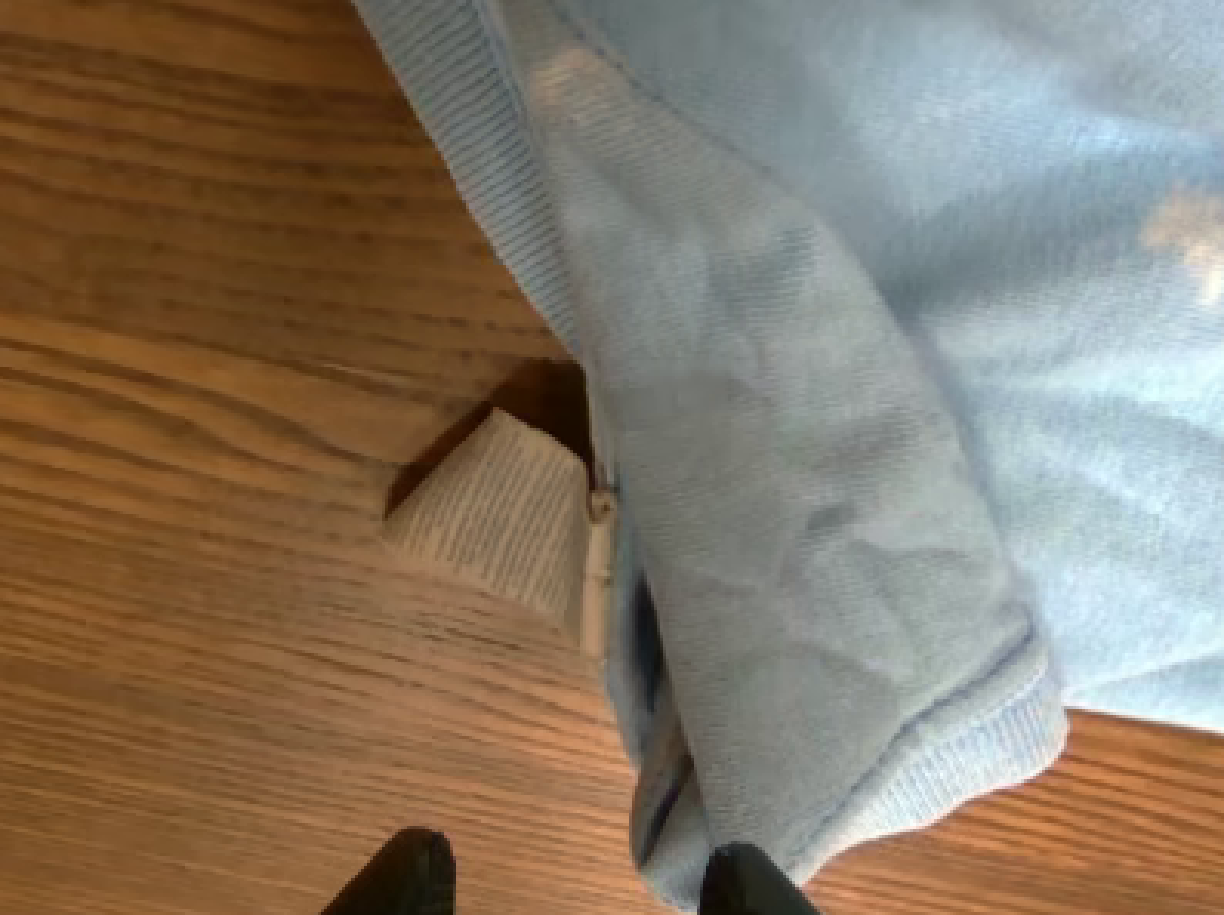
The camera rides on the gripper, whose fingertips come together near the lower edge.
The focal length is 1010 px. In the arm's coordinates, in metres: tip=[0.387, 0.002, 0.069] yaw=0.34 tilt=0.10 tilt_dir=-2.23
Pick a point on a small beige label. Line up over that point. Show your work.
Small beige label: pixel (494, 519)
Spot straight below the gripper: (613, 534)
Offset right in the picture ≈ -0.019 m
Offset up in the picture ≈ 0.000 m
Picture right, in the arm's axes = (cos(yaw), sin(yaw)) = (cos(0.34), sin(0.34)) = (0.943, 0.333)
Picture up, in the arm's axes = (-sin(yaw), cos(yaw)) = (-0.333, 0.943)
Move = offset right × picture right + offset up × picture up = -0.019 × (0.943, 0.333) + 0.000 × (-0.333, 0.943) = (-0.018, -0.006) m
Goal = tip + move = (0.387, 0.002) + (-0.018, -0.006) = (0.369, -0.004) m
Distance to move = √((-0.018)² + (-0.006)²) = 0.019 m
Lined up before moving (within 0.02 m)? 0.019 < 0.02, so yes
